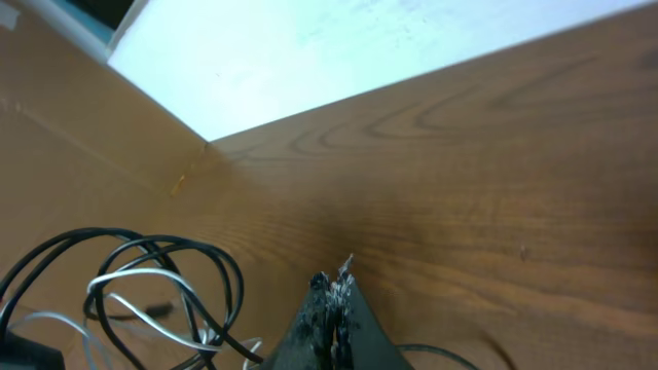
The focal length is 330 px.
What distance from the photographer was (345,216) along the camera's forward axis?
45.9cm

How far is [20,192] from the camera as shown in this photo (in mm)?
778

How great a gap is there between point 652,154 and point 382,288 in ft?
0.848

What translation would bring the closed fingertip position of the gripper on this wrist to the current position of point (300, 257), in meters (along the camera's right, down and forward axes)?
(-0.035, 0.069, 0.373)

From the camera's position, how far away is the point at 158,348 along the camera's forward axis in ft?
1.855

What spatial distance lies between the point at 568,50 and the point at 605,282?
0.897 ft

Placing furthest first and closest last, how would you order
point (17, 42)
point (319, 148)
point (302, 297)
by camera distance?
point (17, 42) → point (319, 148) → point (302, 297)

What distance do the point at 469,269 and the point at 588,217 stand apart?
104 millimetres

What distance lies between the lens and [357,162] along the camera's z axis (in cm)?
51.1

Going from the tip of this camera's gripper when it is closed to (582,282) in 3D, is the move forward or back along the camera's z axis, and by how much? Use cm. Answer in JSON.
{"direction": "forward", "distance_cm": 15.2}

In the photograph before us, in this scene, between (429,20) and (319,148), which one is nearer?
(429,20)

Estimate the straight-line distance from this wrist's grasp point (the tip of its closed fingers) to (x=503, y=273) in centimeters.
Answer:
24.9

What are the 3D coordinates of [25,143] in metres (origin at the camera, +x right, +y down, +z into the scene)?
(-0.717, -0.095, 0.788)

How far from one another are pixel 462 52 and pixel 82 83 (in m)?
0.931

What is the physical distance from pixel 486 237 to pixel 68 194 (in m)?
0.963

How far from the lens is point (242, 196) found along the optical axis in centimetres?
69.9

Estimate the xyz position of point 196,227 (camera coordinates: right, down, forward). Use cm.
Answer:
(-29.4, 10.2, 75.9)

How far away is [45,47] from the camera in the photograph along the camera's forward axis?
0.827 meters

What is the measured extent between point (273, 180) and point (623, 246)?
1.716 ft

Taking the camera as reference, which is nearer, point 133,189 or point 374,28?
point 374,28

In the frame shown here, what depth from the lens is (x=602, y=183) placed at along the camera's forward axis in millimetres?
276

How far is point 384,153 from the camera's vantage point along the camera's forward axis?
484mm

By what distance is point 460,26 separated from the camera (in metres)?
0.447

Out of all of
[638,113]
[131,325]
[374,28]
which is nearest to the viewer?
[638,113]

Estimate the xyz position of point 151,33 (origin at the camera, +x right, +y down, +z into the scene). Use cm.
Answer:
(-38.6, -33.2, 73.4)

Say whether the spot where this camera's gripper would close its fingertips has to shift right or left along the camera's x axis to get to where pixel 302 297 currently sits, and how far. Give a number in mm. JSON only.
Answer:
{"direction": "left", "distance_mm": 29}

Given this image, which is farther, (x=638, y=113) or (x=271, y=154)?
(x=271, y=154)
